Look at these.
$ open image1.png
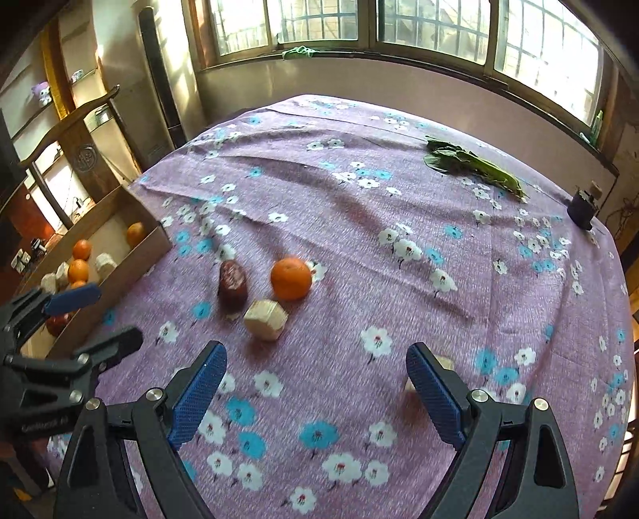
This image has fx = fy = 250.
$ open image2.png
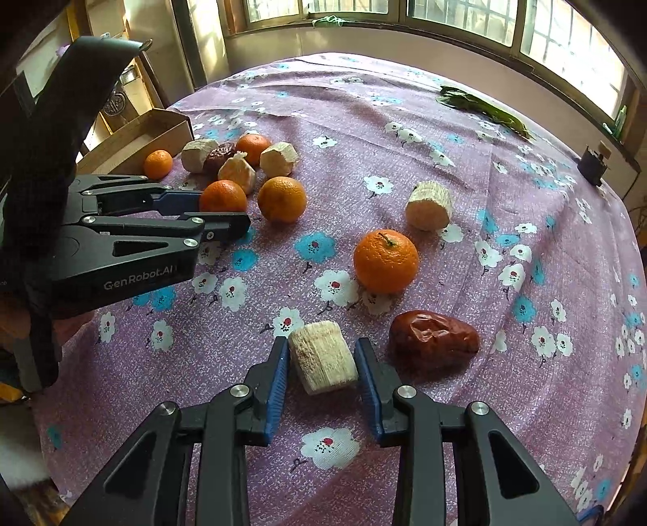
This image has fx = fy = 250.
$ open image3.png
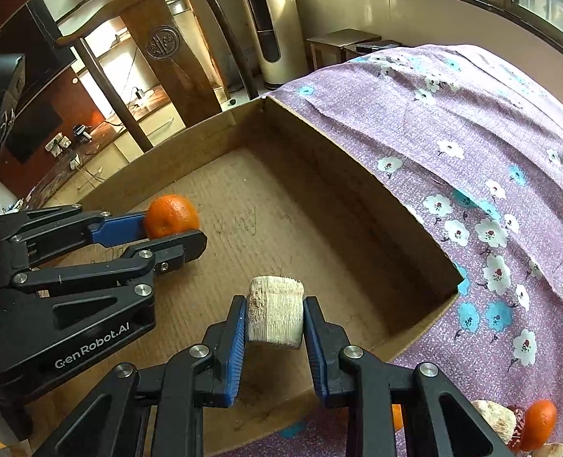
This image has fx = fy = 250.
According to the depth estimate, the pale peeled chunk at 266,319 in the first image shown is 6.4 in from the camera.
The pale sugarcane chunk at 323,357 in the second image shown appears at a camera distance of 4.0 in.
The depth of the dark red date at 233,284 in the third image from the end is 7.4 in.
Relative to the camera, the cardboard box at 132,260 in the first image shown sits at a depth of 8.1 in.
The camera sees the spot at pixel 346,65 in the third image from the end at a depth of 34.6 in.
